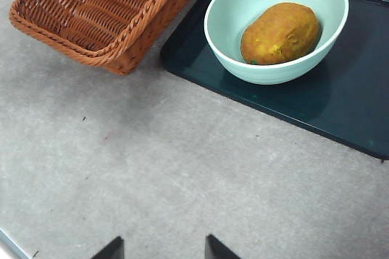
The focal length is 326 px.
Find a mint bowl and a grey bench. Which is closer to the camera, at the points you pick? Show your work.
Mint bowl: at (272, 70), depth ≈ 27.0 cm
Grey bench: at (144, 183), depth ≈ 32.6 cm
Comparison: 27.0 < 32.6
Closer to the camera: mint bowl
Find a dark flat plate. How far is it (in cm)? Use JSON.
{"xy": [331, 104], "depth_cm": 29.8}
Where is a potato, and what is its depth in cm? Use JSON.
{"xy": [280, 33], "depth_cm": 28.8}
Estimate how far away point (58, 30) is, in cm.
43.7
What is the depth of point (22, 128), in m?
0.404
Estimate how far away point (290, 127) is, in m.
0.305
